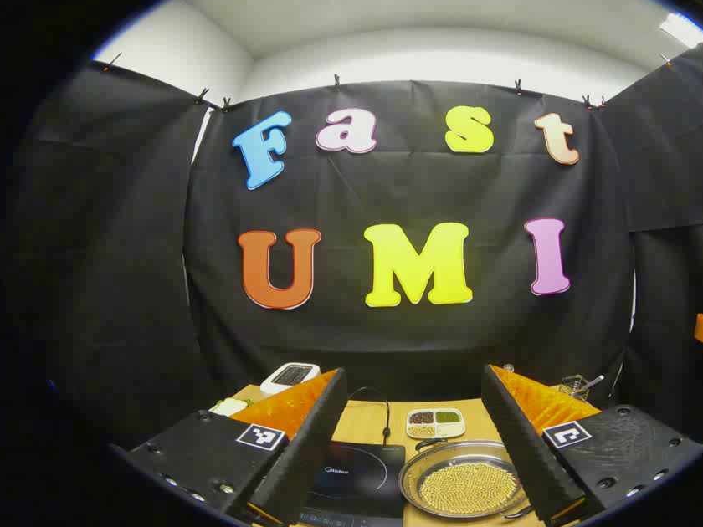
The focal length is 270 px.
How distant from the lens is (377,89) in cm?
82.7

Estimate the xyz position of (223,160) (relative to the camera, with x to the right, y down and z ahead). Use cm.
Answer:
(-55.3, -45.7, 93.2)

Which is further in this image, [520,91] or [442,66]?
[442,66]

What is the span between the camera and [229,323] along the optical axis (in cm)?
87.6

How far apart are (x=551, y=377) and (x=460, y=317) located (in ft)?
1.516

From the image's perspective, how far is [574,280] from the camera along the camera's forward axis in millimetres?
669

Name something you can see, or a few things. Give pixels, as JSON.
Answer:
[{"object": "pot", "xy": [463, 483]}, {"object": "induction cooktop", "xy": [358, 483]}]

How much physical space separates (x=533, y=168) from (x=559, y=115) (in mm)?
370

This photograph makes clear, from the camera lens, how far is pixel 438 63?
2.678 feet

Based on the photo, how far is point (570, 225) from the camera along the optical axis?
0.669 m

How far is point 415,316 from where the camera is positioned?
0.782 metres

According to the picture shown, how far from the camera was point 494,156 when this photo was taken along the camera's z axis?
739mm

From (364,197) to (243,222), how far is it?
1.445 feet

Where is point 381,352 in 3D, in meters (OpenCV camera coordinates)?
(0.082, 0.318, 0.799)

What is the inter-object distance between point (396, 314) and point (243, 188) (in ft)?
2.421

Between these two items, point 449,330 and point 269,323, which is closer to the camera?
point 449,330

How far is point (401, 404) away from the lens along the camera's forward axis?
70.0 centimetres
